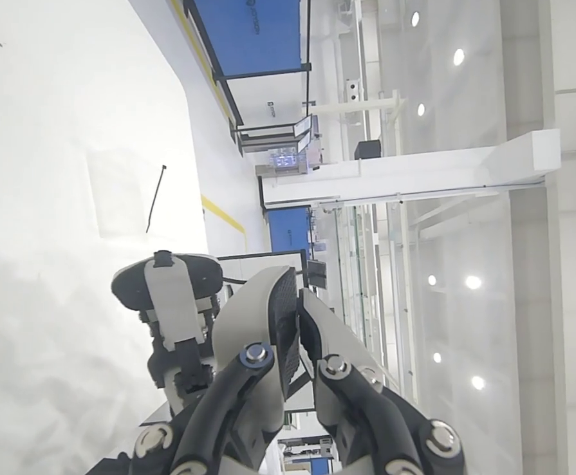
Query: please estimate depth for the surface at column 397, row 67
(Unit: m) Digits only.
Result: 5.05
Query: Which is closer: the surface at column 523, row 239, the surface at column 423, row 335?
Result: surface at column 523, row 239
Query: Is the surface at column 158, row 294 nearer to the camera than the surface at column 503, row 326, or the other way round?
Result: surface at column 158, row 294
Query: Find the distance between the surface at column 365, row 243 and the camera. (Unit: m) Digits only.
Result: 5.46
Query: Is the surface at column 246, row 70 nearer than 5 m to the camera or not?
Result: yes
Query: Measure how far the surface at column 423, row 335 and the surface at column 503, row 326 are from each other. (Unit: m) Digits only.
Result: 1.56
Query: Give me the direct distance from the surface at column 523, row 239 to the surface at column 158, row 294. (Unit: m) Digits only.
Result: 4.30
